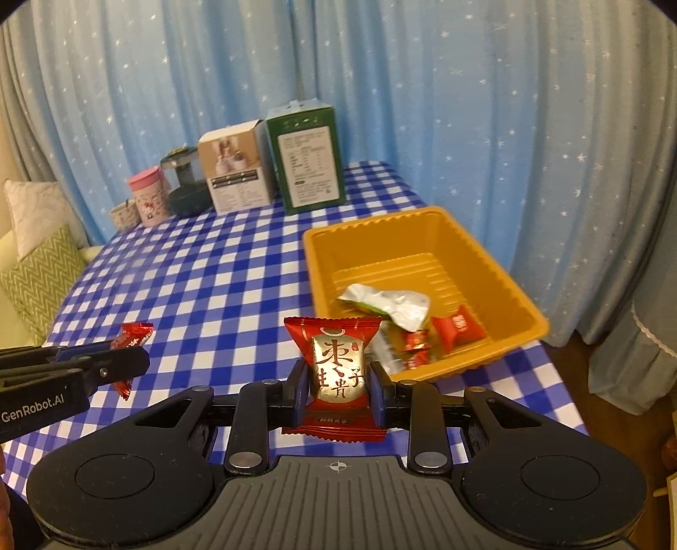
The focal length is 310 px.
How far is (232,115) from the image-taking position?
0.833m

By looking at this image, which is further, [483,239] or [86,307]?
[483,239]

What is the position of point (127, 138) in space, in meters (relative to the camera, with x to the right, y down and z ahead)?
(-0.766, -0.560, 0.866)

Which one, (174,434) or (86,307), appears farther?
(86,307)

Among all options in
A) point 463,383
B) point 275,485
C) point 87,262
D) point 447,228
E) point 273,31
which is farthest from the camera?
point 87,262

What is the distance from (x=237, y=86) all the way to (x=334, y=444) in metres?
0.969

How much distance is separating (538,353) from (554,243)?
79.9cm

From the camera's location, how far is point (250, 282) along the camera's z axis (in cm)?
47.2

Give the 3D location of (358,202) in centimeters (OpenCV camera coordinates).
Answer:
(4.3, -18.2, 62.3)

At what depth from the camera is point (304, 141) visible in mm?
529

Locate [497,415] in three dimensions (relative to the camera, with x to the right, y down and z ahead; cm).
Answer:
(4.5, 3.5, 7.7)

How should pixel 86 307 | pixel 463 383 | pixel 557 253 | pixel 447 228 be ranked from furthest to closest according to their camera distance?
pixel 557 253 → pixel 86 307 → pixel 447 228 → pixel 463 383

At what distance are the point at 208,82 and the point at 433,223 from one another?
0.794 metres

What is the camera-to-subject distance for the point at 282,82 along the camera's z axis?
675 millimetres

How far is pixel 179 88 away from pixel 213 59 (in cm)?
14.7

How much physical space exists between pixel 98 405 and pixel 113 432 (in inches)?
15.46

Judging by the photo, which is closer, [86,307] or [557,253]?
[86,307]

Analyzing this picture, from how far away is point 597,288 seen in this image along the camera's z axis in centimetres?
92.8

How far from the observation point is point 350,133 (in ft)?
2.578

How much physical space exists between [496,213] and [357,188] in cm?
53.9

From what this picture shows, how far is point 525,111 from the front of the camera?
68.6 centimetres

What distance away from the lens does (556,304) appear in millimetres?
1005

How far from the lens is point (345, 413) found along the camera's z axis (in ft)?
0.404
